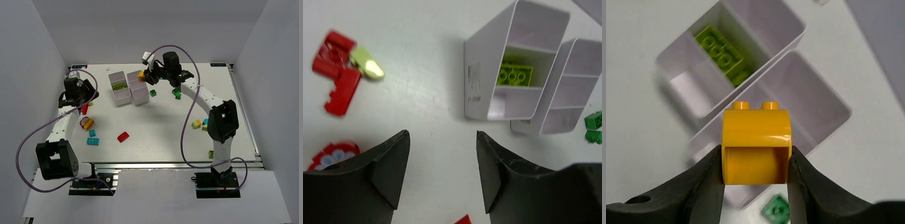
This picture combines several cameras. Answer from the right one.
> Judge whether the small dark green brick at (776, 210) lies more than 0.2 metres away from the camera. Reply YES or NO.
YES
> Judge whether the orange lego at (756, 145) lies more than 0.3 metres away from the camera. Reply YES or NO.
NO
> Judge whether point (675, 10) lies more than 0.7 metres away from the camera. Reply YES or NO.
NO
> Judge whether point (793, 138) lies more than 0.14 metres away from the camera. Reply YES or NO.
YES
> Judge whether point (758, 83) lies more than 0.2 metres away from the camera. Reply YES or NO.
YES
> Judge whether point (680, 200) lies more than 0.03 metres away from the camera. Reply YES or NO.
YES
